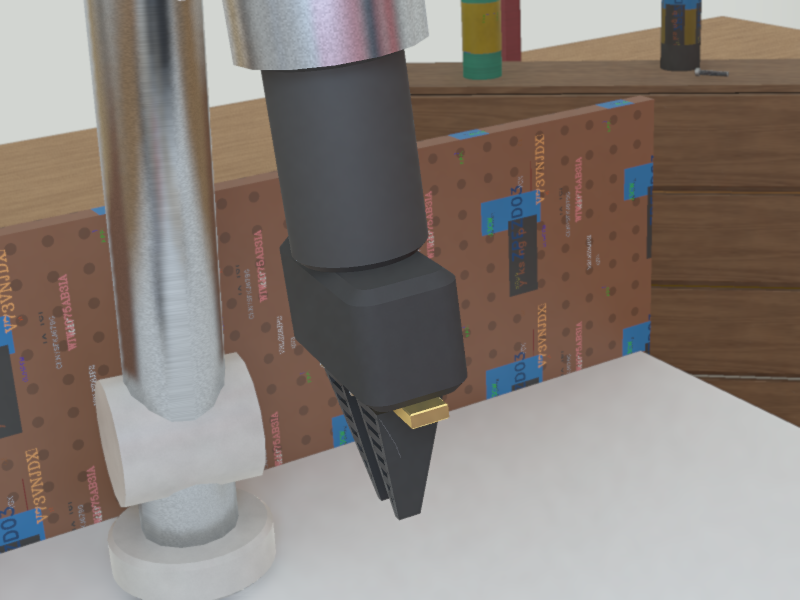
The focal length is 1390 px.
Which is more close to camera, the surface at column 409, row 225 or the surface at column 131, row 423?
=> The surface at column 409, row 225, by the look of it.
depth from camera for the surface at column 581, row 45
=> Estimated at 6.089m.
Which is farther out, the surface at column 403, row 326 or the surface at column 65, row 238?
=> The surface at column 65, row 238 is deeper.
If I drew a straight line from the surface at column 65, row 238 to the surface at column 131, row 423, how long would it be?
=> That's roughly 0.164m.
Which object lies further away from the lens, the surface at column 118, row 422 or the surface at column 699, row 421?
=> It's the surface at column 699, row 421.
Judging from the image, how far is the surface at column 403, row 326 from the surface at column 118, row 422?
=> It comes to 0.511m.
